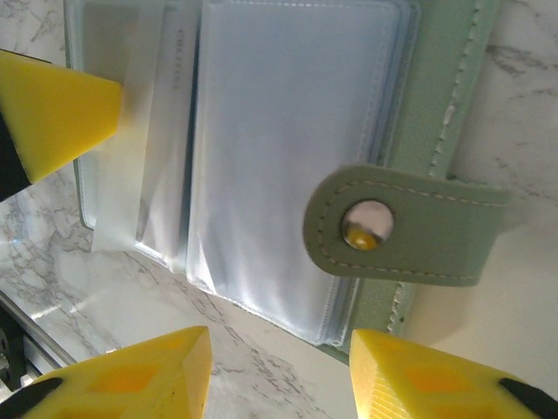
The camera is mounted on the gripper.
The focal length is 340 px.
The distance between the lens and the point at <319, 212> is 72mm.
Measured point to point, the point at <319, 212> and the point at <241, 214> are 45mm apart.
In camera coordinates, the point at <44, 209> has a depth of 208mm.
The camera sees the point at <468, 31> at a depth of 76mm.
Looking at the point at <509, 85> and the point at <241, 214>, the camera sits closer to the point at <509, 85>.
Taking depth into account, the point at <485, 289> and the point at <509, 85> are 48mm apart.
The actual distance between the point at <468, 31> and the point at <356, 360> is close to 82mm.
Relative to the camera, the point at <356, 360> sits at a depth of 87mm.
